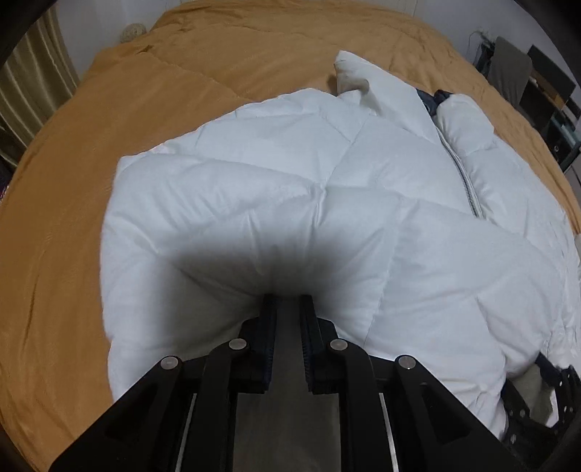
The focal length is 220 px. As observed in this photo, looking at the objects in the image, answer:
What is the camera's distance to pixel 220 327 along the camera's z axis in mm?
100

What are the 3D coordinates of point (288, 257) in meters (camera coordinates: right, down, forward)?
(0.002, 0.008, 0.113)

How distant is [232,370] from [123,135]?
23.1 centimetres

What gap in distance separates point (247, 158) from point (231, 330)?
9.7 cm

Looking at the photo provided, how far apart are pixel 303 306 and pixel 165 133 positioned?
203 mm

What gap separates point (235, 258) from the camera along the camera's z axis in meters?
0.107

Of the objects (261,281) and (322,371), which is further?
(261,281)

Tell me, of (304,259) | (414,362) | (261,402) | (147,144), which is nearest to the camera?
(414,362)

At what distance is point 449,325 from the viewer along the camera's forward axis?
0.103m

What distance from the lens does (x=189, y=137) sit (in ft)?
0.411

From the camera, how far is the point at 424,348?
0.100 m

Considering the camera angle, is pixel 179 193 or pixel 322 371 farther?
pixel 179 193

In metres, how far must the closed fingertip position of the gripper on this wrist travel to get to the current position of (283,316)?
0.025

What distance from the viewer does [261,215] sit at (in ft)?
0.373

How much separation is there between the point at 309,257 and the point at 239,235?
1.46 inches

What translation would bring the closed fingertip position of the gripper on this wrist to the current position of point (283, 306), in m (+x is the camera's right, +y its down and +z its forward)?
(-0.001, -0.003, -0.023)

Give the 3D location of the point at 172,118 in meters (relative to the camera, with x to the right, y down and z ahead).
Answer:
(-0.120, -0.132, 0.191)

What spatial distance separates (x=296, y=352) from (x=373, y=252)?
66 mm

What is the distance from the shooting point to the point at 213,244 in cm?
10.6

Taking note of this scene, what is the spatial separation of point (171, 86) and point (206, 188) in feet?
0.720

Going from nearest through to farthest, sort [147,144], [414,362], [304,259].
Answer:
[414,362], [304,259], [147,144]

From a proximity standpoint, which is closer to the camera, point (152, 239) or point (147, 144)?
point (152, 239)

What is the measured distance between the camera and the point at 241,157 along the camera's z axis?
0.126 meters

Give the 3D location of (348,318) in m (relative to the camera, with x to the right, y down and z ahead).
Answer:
(0.032, 0.039, 0.107)

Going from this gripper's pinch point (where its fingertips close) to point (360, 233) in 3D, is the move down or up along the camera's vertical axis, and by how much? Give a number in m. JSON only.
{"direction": "up", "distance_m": 0.040}

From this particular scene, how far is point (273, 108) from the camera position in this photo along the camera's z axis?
0.156 m

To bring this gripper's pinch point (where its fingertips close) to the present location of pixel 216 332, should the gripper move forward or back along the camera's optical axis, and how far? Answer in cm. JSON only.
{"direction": "back", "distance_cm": 3.2}
